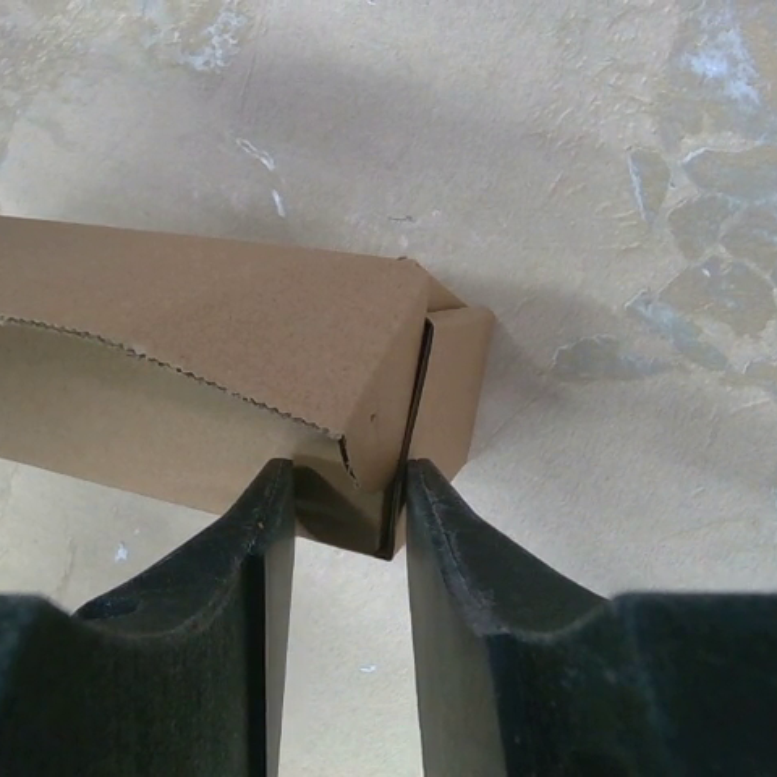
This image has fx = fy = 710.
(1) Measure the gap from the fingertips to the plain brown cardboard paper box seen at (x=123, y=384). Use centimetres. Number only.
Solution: 5.6
